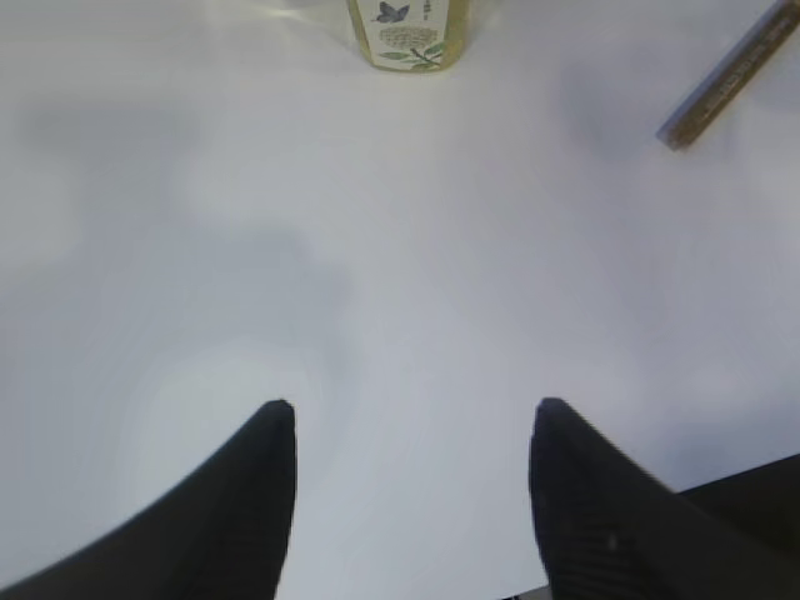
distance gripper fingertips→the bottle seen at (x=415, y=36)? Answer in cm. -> 23.6 centimetres
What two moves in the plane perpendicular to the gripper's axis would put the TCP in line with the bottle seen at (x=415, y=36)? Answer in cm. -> right: 0.4 centimetres, up: 7.5 centimetres
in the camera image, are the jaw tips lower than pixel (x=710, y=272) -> yes
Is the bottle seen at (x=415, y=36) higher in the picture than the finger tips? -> yes
